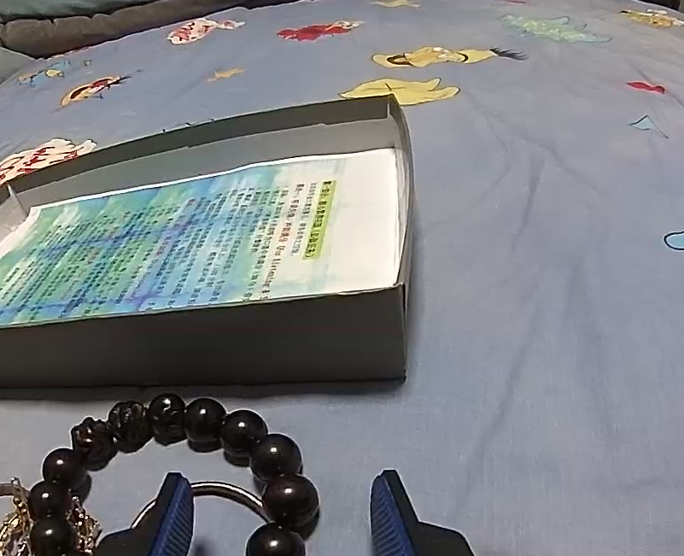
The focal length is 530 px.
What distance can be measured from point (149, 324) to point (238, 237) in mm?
106

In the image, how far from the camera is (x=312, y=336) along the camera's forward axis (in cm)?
15.6

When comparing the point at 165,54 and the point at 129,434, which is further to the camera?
the point at 165,54

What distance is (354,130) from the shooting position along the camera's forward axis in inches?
12.15

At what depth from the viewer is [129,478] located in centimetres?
14.6

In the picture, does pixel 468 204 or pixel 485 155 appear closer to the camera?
pixel 468 204

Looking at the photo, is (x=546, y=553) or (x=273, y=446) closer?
(x=546, y=553)

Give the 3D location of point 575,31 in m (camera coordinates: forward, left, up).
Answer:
(0.602, -0.318, 0.338)

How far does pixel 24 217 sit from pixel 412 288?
0.315 m

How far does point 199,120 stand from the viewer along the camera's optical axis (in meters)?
0.444

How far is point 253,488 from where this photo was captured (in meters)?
0.139

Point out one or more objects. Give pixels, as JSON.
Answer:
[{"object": "black bead bracelet", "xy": [248, 467]}]

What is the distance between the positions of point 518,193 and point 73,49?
1.218 metres

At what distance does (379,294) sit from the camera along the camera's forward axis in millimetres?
146

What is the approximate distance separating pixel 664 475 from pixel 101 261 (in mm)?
277

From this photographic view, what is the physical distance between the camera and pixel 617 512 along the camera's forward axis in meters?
0.117

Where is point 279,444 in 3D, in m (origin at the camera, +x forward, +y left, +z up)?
(0.138, 0.017, -0.045)

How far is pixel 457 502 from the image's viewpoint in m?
0.128
